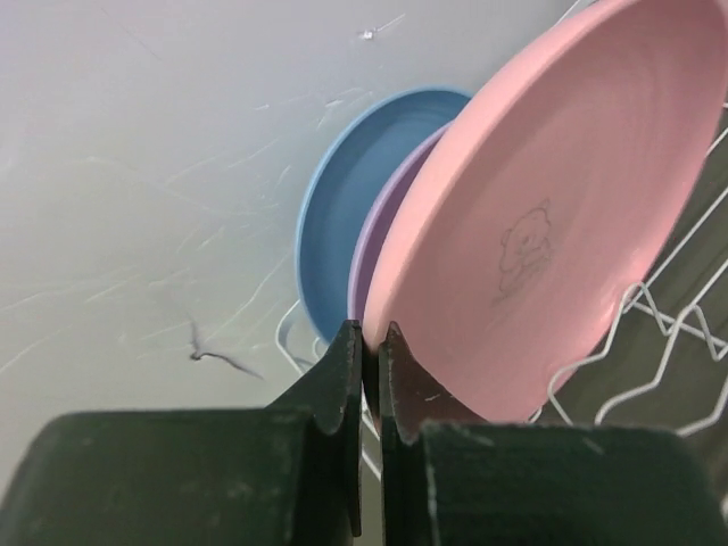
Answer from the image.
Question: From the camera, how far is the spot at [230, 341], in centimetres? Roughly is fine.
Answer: 36 cm

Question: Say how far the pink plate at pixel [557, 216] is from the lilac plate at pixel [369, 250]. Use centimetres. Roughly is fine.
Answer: 9 cm

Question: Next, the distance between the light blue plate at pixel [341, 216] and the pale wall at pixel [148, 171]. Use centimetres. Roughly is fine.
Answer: 12 cm

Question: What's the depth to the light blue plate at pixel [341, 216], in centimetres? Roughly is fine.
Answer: 29 cm

